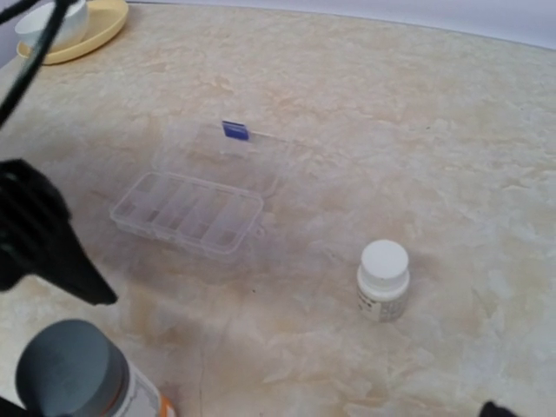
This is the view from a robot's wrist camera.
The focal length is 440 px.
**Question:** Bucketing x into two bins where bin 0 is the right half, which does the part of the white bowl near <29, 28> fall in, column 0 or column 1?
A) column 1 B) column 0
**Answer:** A)

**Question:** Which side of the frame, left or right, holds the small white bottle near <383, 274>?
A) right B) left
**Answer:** A)

